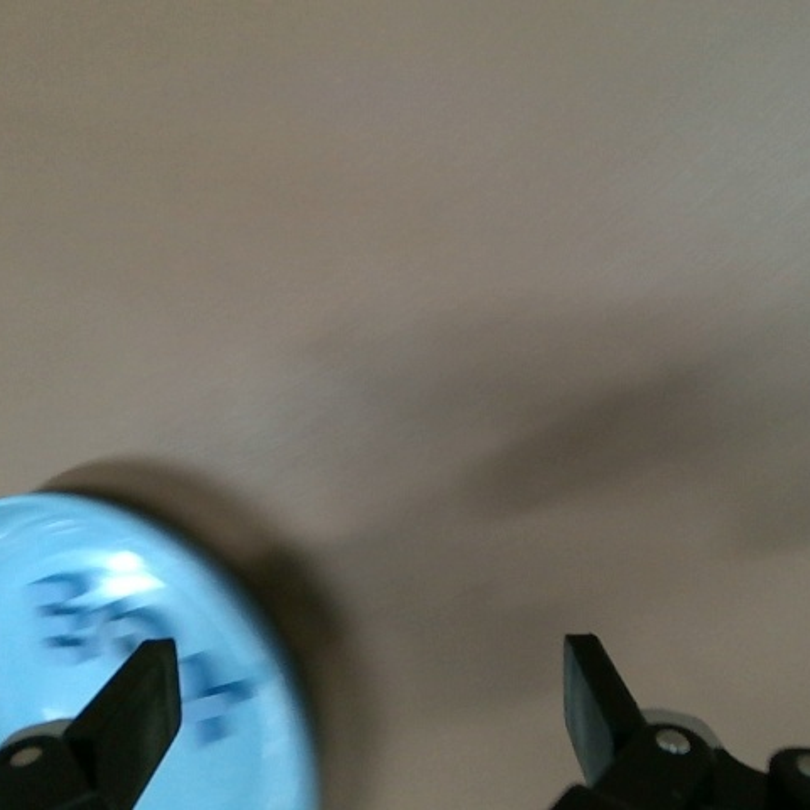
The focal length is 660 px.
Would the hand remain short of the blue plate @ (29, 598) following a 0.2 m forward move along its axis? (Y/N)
N.

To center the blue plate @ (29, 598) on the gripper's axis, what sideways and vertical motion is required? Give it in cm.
Left: 15.1 cm / down: 3.2 cm.

